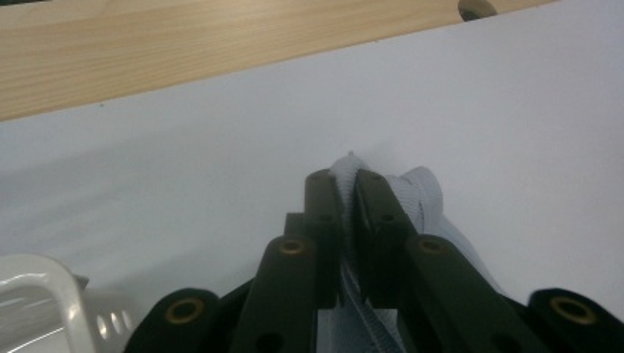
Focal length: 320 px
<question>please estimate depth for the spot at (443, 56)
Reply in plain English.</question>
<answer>Close to 26.8 cm.</answer>
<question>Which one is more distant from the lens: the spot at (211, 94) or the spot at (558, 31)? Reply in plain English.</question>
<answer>The farther one is the spot at (558, 31).</answer>
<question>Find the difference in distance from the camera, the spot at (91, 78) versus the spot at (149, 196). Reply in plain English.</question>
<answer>The spot at (91, 78) is farther by 3.1 cm.</answer>
